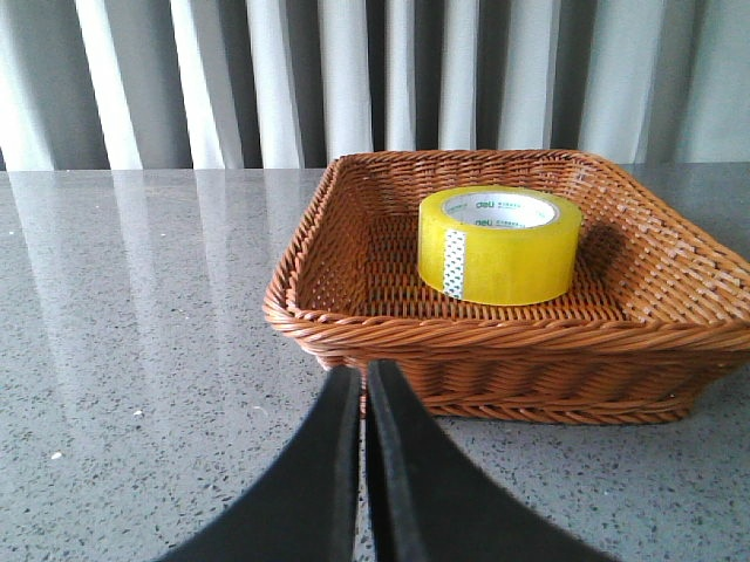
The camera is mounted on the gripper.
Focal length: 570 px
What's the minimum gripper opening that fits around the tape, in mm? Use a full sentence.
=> For the tape, the width is 107 millimeters.
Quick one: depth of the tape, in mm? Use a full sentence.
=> Measured from the camera, the tape is 366 millimeters away.
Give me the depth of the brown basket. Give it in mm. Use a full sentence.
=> Relative to the camera, the brown basket sits at a depth of 246 millimeters.
